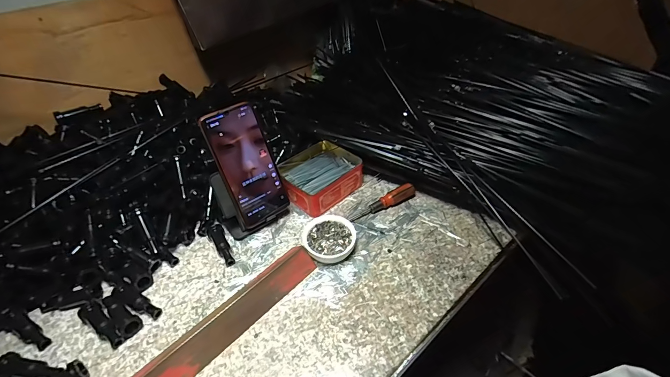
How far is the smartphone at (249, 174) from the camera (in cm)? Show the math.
Opposite edges: (223, 108), (267, 222)
Actual size across the view ≈ 17.0 cm
Apparent size = √((267 − 223)² + (222 − 108)²) = 122 px
Focal length ≈ 330 px
Distance = focal length × actual size / apparent size = 330 × 17.0 / 122 = 46.0 cm
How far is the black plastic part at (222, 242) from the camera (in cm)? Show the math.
Opposite edges: (211, 224), (234, 264)
Actual size across the view ≈ 6.5 cm
Apparent size = √((234 − 211)² + (264 − 224)²) = 46 px
Distance = focal length × actual size / apparent size = 330 × 6.5 / 46 = 46.6 cm
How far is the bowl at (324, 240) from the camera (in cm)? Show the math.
Opposite edges: (300, 239), (356, 239)
Actual size across the view ≈ 7.9 cm
Apparent size = 356 − 300 = 56 px
Distance = focal length × actual size / apparent size = 330 × 7.9 / 56 = 46.6 cm
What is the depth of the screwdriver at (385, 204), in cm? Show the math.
Opposite edges: (349, 219), (415, 188)
Actual size across the view ≈ 11.3 cm
Apparent size = √((415 − 349)² + (219 − 188)²) = 73 px
Distance = focal length × actual size / apparent size = 330 × 11.3 / 73 = 51.1 cm
